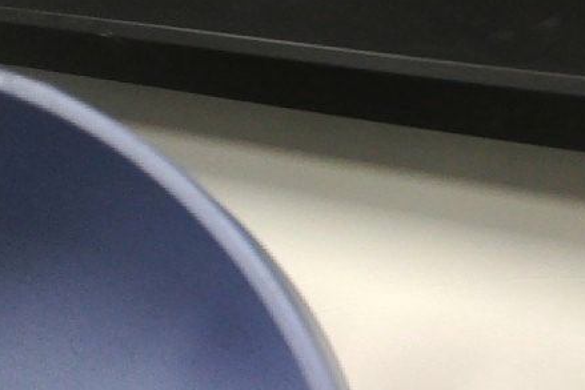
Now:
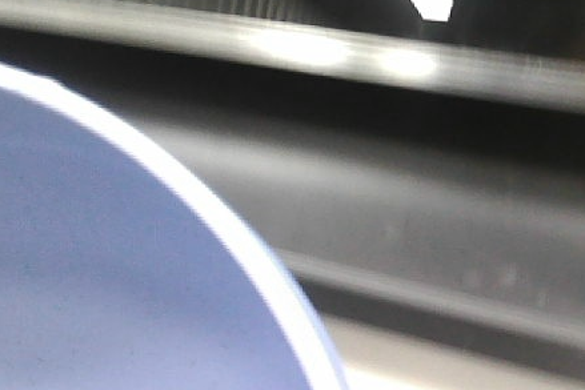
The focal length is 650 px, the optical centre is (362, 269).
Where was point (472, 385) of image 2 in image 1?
[511, 174]
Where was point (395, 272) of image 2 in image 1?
[403, 44]
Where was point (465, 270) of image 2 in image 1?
[494, 29]
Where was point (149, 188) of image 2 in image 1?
moved
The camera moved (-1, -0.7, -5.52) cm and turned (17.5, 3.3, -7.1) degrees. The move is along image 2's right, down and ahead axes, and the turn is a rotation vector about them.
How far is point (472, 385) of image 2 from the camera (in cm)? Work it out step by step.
In image 1: (511, 174)
Lens distortion: small
Without the rotation = (511, 174) rotated by (-17.5, -3.3, 7.1) degrees = (471, 390)
Parallax in y = 390 − 385 = 5 px, too small to triangulate
Depth by eye ≈ 37.2 cm
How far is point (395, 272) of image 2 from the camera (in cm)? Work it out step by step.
In image 1: (403, 44)
Lens distortion: small
Without the rotation = (403, 44) rotated by (-17.5, -3.3, 7.1) degrees = (378, 255)
Parallax in x = 378 − 395 = -17 px
Pixels from centre = 378 − 362 = 16 px
Depth = (focal length × move right − pixels from centre × move ahead) ÷ parallax = (650 × (-1) − 16 × (-5.52)) ÷ (-17) = (-650 − (-88.32)) ÷ (-17) = -561.68 ÷ (-17) = 33.0 cm
